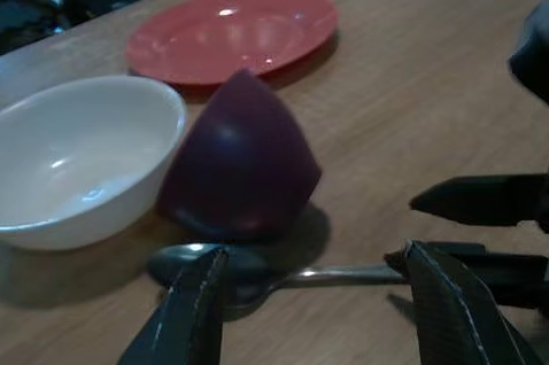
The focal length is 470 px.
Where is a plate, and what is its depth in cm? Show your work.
Position in the image: (206, 38)
Edges: (126, 58), (335, 12)
Size in the image = sqrt((335 - 126)^2 + (58 - 12)^2) = 214 px
Real size ≈ 20.4 cm
Depth = focal length * real size / size in the image = 470 * 20.4 / 214 = 44.8 cm
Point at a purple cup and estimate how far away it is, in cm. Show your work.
Position in the image: (244, 173)
Edges: (189, 133), (305, 205)
Size in the image = sqrt((305 - 189)^2 + (205 - 133)^2) = 137 px
Real size ≈ 6.9 cm
Depth = focal length * real size / size in the image = 470 * 6.9 / 137 = 23.7 cm
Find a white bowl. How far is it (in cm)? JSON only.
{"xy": [60, 170], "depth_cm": 32.3}
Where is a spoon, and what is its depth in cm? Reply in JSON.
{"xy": [252, 277], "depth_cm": 23.8}
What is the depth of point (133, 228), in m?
0.289
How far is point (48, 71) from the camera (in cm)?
48.0
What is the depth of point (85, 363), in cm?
22.5
